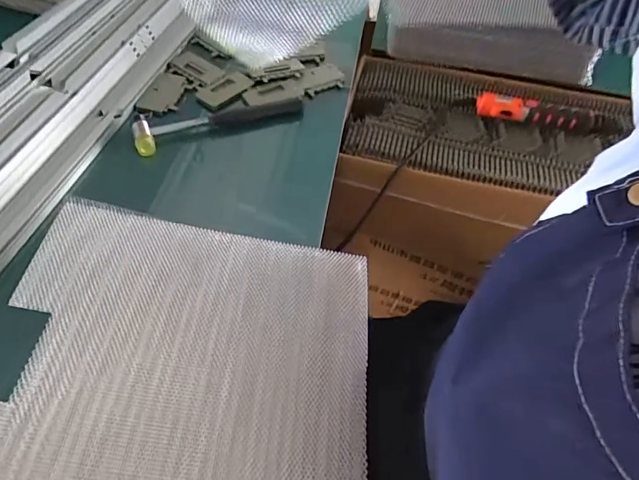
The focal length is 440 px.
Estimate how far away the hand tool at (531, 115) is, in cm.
68.7
